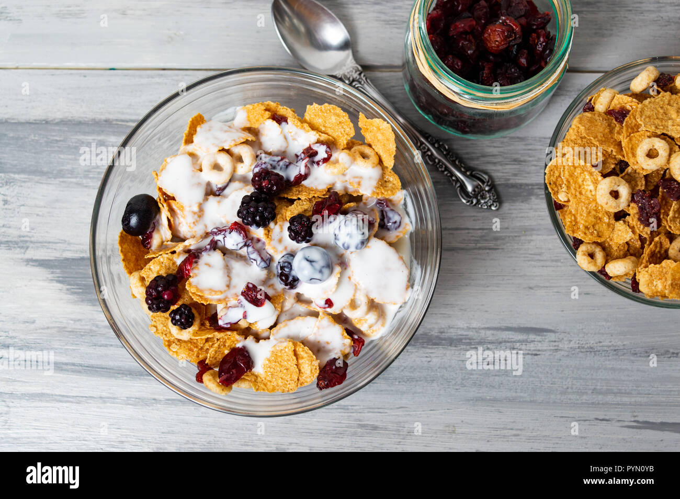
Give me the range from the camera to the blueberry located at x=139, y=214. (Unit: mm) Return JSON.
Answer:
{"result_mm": 262}
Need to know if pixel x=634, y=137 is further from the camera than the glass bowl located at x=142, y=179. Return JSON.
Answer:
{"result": false}
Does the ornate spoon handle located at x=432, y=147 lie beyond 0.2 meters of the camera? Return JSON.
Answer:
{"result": true}
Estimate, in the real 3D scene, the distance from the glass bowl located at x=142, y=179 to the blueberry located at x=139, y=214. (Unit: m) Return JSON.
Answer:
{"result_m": 0.038}
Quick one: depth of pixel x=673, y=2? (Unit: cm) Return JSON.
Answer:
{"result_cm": 30.5}
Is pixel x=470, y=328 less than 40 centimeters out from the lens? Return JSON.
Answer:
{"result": true}
